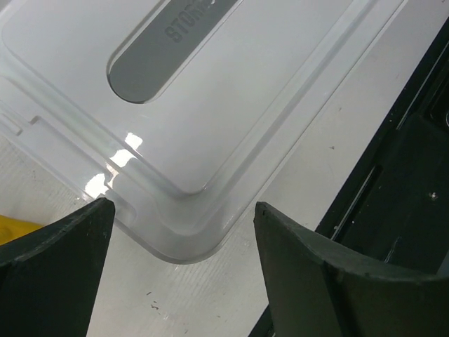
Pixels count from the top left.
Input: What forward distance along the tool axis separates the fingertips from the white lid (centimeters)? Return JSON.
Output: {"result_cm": 3.9}
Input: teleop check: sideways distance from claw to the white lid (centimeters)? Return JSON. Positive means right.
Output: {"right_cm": -0.3}
